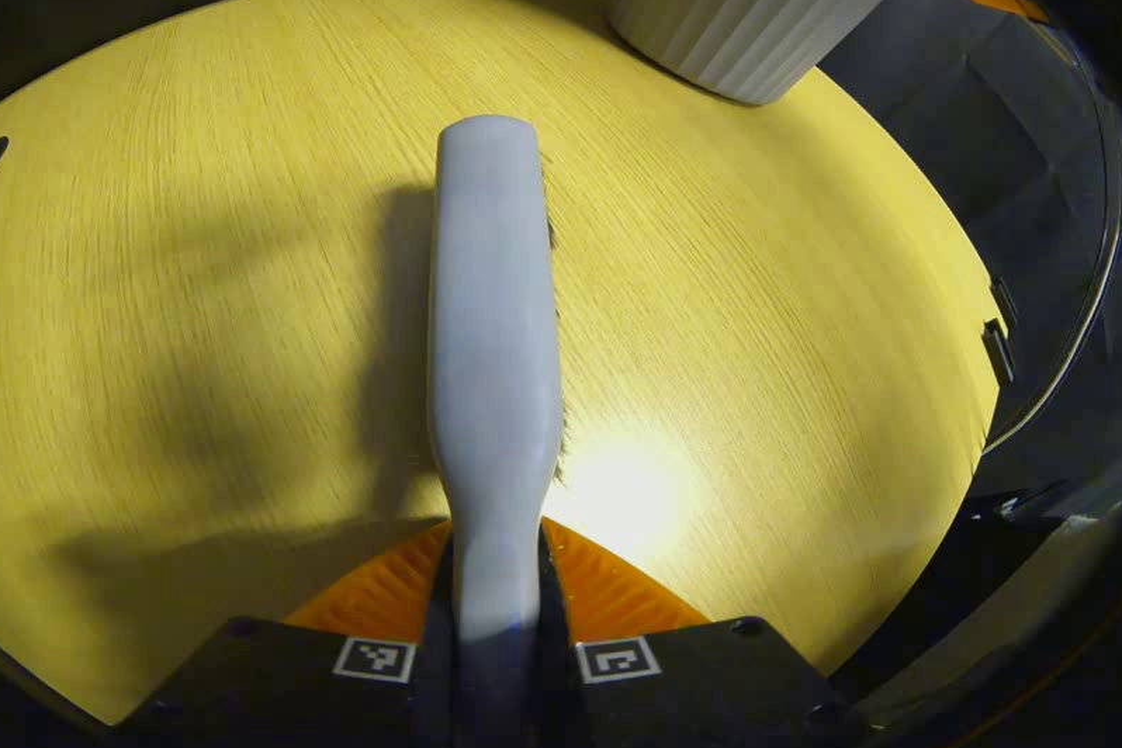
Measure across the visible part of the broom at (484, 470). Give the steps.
Physical size ~ 3.0 cm
Endpoints: (439, 470), (553, 470)
Size in pixels = 553 - 439 = 114 px
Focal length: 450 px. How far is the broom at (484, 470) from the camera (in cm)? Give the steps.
Depth = focal length * physical size / size in pixels = 450 * 3.0 / 114 = 11.8 cm
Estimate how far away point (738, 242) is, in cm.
23.1
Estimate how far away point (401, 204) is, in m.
0.194
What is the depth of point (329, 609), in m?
0.081
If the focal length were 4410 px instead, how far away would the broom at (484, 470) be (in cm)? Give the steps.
Depth = focal length * physical size / size in pixels = 4410 * 3.0 / 114 = 116.1 cm
